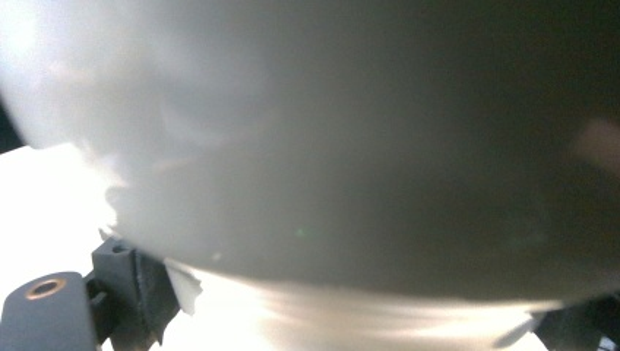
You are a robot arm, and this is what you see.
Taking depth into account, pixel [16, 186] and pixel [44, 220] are 11.6 centimeters apart.
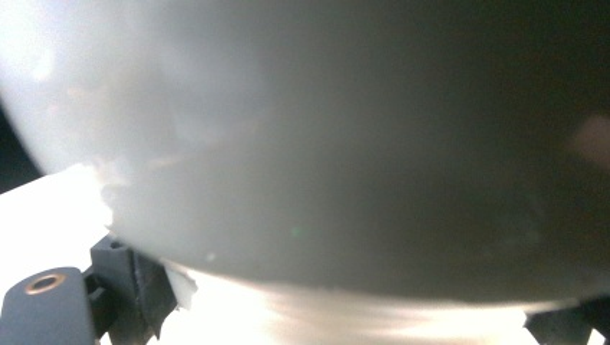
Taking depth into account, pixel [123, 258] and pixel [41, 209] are 54.2 centimeters apart.
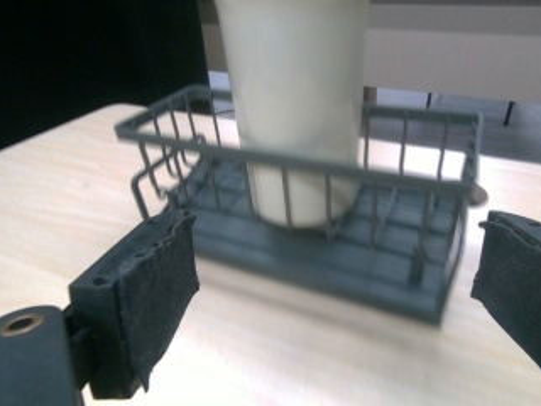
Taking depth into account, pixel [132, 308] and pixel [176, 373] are 19.2 centimeters apart.
